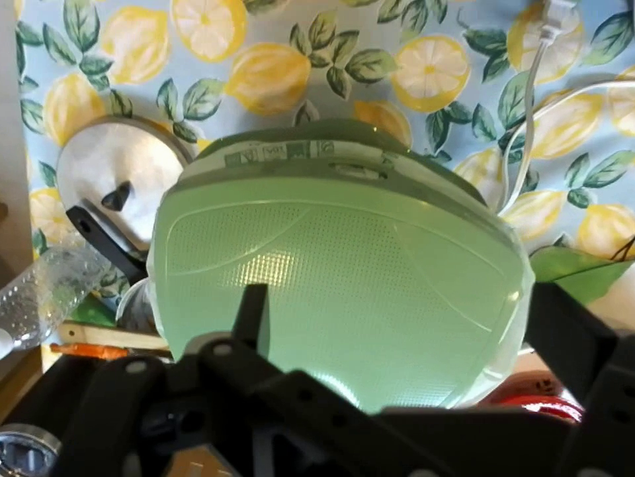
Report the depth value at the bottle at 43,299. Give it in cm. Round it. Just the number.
49

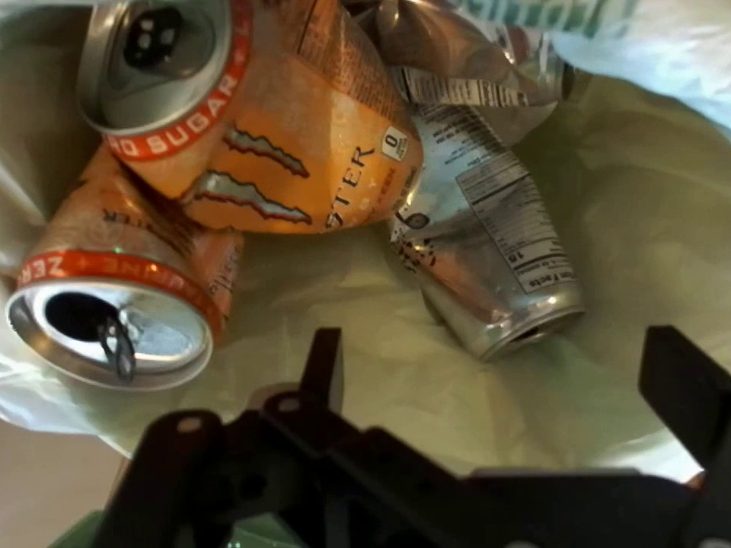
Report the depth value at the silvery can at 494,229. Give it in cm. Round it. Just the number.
26

